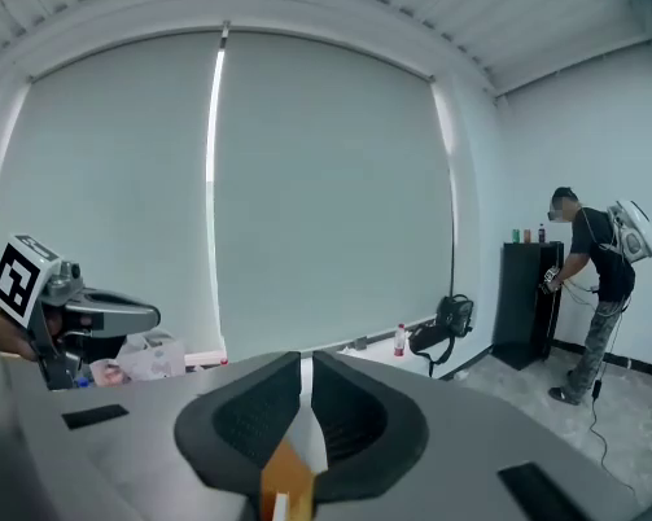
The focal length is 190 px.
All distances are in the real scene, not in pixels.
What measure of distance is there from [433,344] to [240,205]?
4.738ft

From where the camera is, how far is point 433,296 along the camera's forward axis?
1.440 metres

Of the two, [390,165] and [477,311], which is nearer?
[390,165]

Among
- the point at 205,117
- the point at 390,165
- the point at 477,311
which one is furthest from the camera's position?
the point at 477,311

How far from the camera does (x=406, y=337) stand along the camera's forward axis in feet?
4.117

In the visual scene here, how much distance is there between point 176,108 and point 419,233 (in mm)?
1681

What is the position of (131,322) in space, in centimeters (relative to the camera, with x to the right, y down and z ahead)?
(-19.3, 6.4, 13.9)

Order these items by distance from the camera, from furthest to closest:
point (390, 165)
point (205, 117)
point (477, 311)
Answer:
1. point (477, 311)
2. point (390, 165)
3. point (205, 117)

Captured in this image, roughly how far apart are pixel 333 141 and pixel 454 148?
108.4 centimetres

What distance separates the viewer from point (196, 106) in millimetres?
758

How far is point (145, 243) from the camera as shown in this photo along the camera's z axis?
749 mm

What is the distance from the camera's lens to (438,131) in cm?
137.0

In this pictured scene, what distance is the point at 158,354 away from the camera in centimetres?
72.6

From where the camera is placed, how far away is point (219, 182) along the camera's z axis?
82.4 cm

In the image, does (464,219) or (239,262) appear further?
(464,219)

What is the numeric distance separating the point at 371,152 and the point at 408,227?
1.783ft

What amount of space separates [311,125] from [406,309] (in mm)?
1317

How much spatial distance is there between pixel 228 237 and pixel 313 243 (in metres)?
0.427

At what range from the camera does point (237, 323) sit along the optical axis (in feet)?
2.984

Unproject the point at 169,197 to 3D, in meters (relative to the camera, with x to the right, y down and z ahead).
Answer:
(-0.774, -0.316, 0.778)

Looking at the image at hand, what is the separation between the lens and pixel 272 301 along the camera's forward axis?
0.972 meters

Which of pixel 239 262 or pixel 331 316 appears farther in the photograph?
pixel 331 316

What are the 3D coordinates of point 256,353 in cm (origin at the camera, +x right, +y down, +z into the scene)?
(-36.6, 50.0, 95.5)
